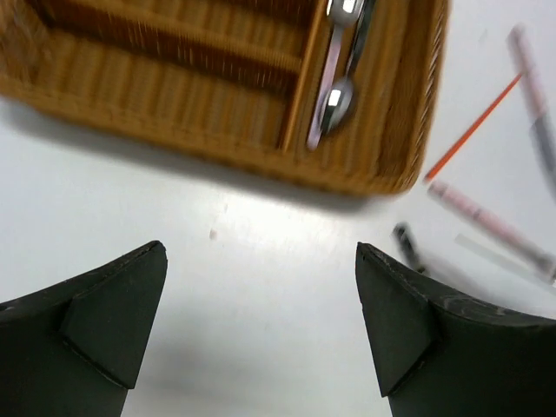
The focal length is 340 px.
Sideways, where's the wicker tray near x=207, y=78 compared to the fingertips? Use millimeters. It comes to 64mm left.
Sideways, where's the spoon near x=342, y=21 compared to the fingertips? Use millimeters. It comes to 82mm right.
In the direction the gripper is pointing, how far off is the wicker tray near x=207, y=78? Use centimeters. 25.2cm ahead.
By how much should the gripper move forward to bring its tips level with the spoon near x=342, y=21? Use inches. The spoon near x=342, y=21 is 12.5in ahead.
